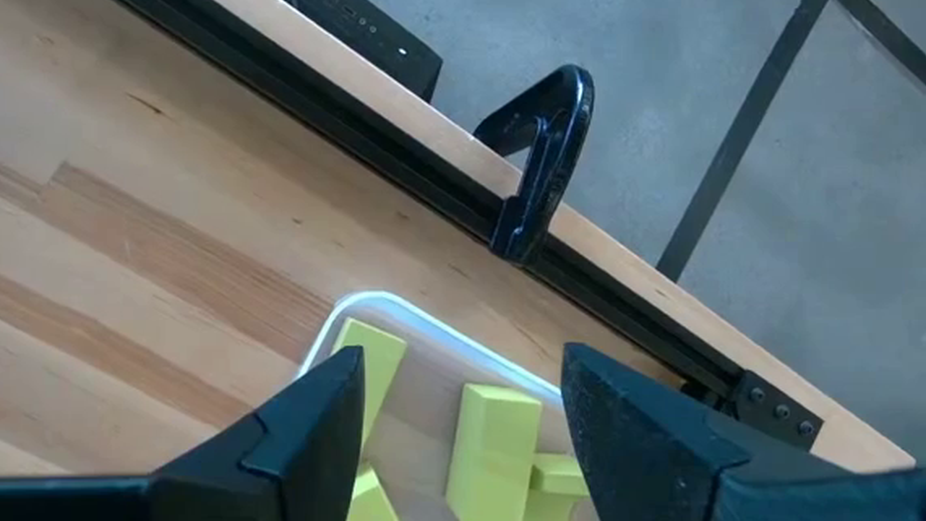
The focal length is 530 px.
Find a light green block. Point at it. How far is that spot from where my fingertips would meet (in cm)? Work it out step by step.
Where the fingertips would meet: at (468, 365), depth ≈ 10.9 cm
Light green block: at (500, 413), depth ≈ 24.9 cm
Forward = object depth - fingertip depth = 24.9 - 10.9 = 14.0 cm
Right of the fingertips ≈ 2.8 cm
Down from the fingertips ≈ 4.6 cm
Total distance = √(forward² + right² + down²) = √(14.0² + 2.8² + 4.6²) = 15.0 cm
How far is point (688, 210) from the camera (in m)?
1.305
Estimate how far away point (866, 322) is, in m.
1.456
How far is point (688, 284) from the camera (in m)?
1.305
